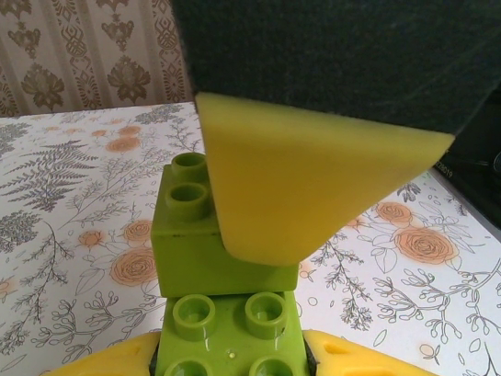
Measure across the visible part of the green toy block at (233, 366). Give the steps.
Physical size ≈ 3.0 cm
Endpoints: (156, 366), (307, 366)
Apparent size = 307 − 156 = 151 px
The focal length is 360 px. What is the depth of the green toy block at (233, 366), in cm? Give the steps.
Distance from the camera = focal length × physical size / apparent size = 360 × 3.0 / 151 = 7.2 cm
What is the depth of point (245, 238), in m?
0.069
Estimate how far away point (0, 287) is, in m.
0.244
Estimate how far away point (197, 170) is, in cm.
8.8
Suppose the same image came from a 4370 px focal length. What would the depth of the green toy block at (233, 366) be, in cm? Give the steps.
Distance from the camera = focal length × physical size / apparent size = 4370 × 3.0 / 151 = 86.8 cm
